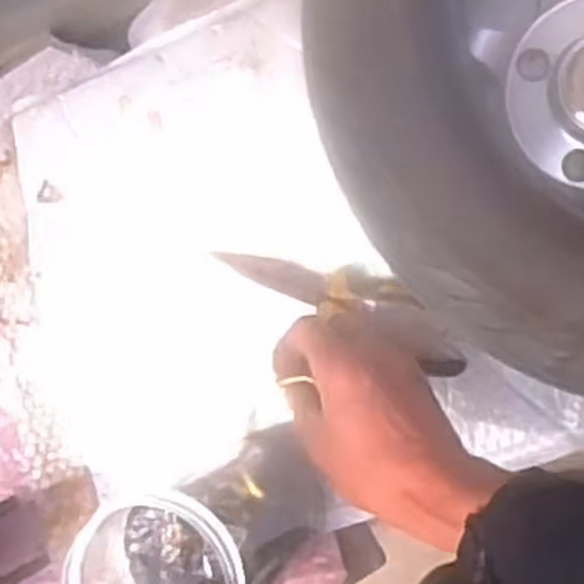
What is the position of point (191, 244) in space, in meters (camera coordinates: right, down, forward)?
(-0.072, -0.035, 0.683)

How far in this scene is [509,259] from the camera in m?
0.454

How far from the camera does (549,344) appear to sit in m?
0.452

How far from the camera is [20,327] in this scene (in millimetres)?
710

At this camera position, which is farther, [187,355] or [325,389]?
[187,355]

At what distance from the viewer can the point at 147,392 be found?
27.45 inches

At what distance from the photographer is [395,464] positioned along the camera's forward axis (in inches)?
19.62

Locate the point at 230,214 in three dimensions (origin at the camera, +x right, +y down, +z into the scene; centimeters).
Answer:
(-4.4, -5.6, 67.4)

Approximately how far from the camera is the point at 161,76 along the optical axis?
70.2 cm

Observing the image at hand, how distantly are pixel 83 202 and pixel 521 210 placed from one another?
0.367 meters

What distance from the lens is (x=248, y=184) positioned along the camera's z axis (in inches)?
26.34

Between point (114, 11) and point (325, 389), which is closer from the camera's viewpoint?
point (325, 389)

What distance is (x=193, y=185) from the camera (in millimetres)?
682

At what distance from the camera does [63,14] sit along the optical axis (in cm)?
118.3

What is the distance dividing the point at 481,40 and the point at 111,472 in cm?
40.0

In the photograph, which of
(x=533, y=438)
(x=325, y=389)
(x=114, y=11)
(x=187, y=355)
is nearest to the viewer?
(x=325, y=389)

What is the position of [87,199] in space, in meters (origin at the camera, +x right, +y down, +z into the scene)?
(-0.151, -0.069, 0.705)

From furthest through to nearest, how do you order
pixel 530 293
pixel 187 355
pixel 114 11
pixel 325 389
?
pixel 114 11 > pixel 187 355 > pixel 325 389 > pixel 530 293

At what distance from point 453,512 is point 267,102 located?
0.330m

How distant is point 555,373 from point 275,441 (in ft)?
0.861

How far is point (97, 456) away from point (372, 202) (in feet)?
1.087
